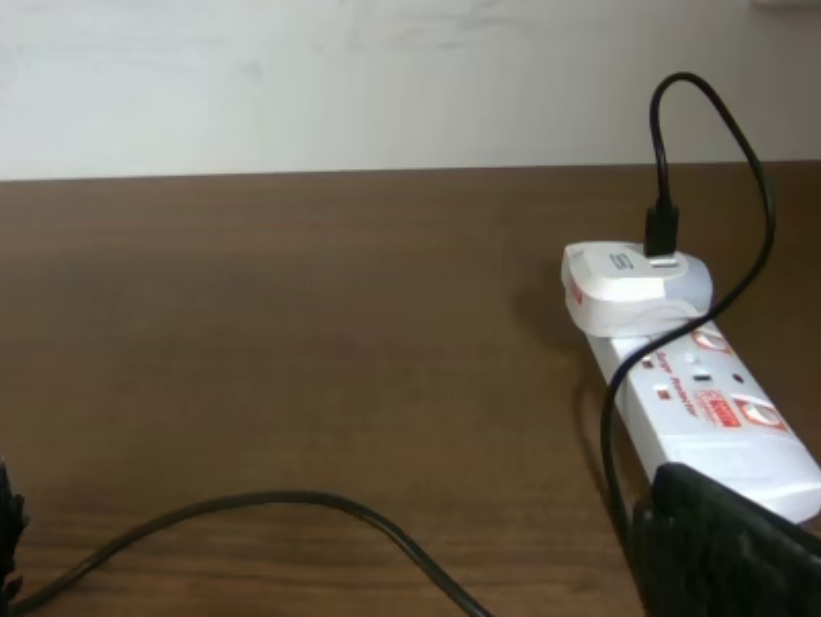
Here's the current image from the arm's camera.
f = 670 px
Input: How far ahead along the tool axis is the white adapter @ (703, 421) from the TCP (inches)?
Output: 6.5
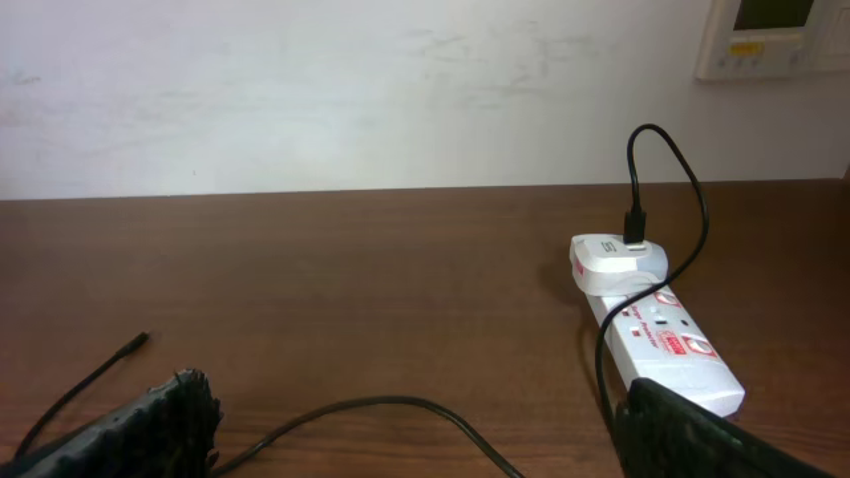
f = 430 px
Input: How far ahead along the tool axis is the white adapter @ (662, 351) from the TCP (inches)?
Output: 6.5
